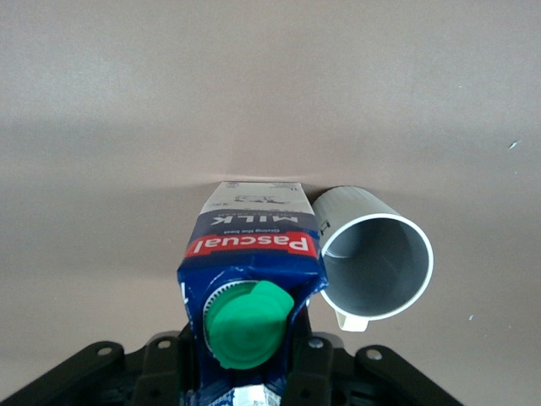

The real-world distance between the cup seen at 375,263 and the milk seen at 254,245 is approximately 195 mm.
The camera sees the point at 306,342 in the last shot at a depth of 118 mm.
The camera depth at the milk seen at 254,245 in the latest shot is 135 mm.
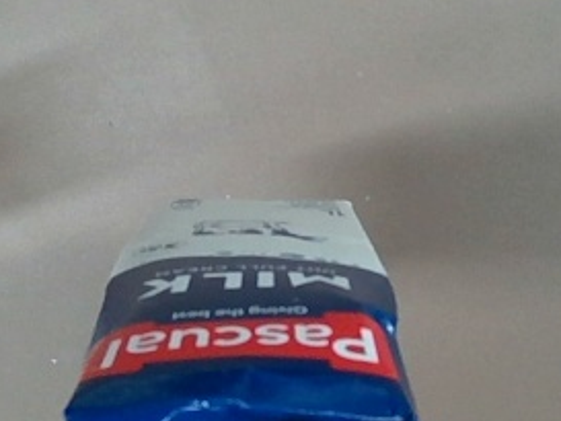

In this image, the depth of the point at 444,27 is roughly 437 mm.
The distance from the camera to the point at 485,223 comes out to 454 mm.
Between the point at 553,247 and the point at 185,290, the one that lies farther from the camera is the point at 553,247.
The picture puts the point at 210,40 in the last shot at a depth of 445 mm.
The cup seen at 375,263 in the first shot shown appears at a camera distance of 298 mm.
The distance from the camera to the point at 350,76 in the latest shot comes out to 444 mm.
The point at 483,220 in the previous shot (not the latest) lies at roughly 319 mm from the camera.
